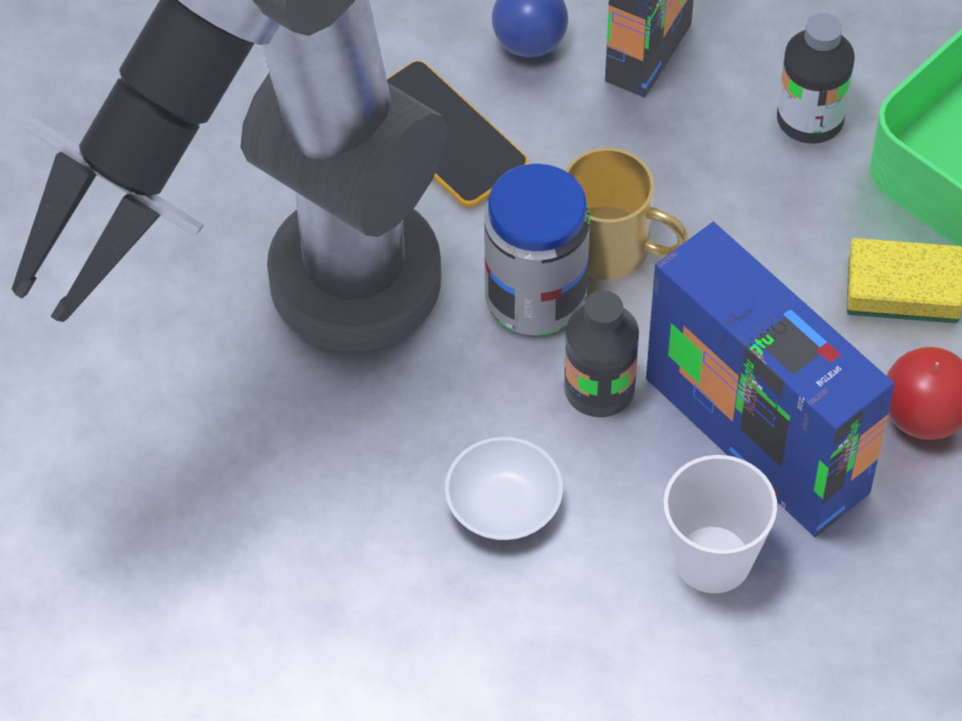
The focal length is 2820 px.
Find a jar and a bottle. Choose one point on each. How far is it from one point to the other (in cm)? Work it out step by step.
Jar: pixel (535, 248), depth ~ 220.3 cm
Bottle: pixel (815, 81), depth ~ 234.1 cm
Offset in the image plane ~ 27.6 cm
Depth offset = 234.1 - 220.3 = 13.8 cm
Total distance = sqrt(offset in the image plane**2 + depth offset**2) = sqrt(27.6**2 + 13.8**2) = 30.9 cm
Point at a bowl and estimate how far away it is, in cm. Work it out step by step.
Pixel: (503, 488)
Edge pixels: (445, 488), (562, 488)
Span in the image = 562 - 445 = 117 px
Physical span ~ 9.2 cm
Distance from the camera = focal length * physical span / span in the image = 2820 * 9.2 / 117 = 221.7 cm
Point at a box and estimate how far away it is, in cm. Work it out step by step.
Pixel: (766, 377)
Edge pixels: (654, 272), (873, 477)
Span in the image = sqrt((873 - 654)**2 + (477 - 272)**2) = 300 px
Physical span ~ 23.8 cm
Distance from the camera = focal length * physical span / span in the image = 2820 * 23.8 / 300 = 223.7 cm
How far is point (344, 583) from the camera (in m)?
2.188
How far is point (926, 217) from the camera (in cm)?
235.9
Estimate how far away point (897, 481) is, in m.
2.233
